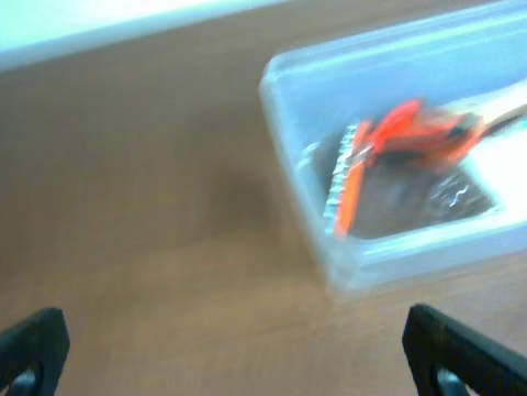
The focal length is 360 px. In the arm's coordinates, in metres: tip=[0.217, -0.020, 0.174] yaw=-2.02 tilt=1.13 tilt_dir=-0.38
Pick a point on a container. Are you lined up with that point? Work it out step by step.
Container: at (443, 58)
Going straight down, the gripper lands: below the image
Offset right in the image ≈ 0.175 m
Offset up in the image ≈ 0.272 m
Image right, in the arm's axes = (cos(yaw), sin(yaw)) = (cos(-2.02), sin(-2.02)) = (-0.434, -0.901)
Image up, in the arm's axes = (-sin(yaw), cos(yaw)) = (0.901, -0.434)
Move = offset right × image right + offset up × image up = 0.175 × (-0.434, -0.901) + 0.272 × (0.901, -0.434) = (0.169, -0.276) m
Goal = tip + move = (0.217, -0.020) + (0.169, -0.276) = (0.386, -0.296) m
Distance to move = √(0.169² + (-0.276)²) = 0.324 m
Lined up (within 0.02 m)? 0.324 ≥ 0.02, so no
